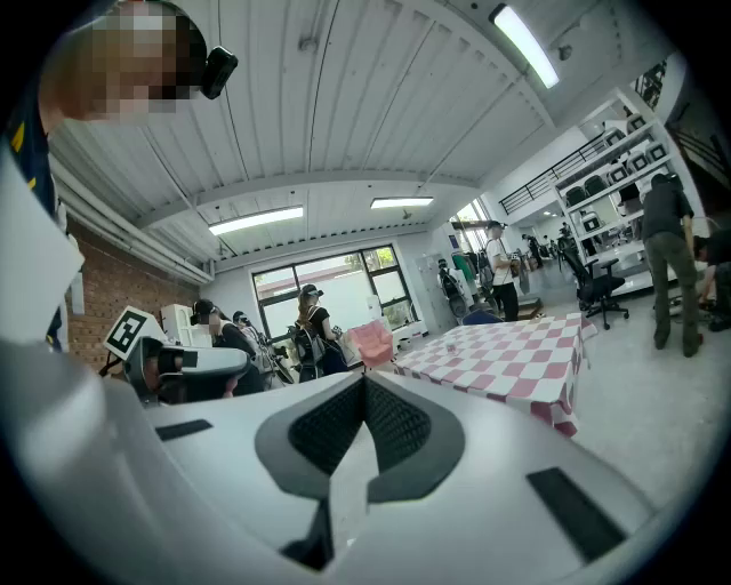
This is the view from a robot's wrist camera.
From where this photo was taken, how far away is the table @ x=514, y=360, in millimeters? 478 mm
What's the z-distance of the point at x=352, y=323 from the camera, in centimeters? 392.8 cm
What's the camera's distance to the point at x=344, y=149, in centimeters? 169.5 cm
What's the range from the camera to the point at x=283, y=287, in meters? 3.657 m
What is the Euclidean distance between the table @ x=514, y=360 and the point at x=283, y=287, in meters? 3.981 m
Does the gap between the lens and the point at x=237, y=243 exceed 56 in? yes
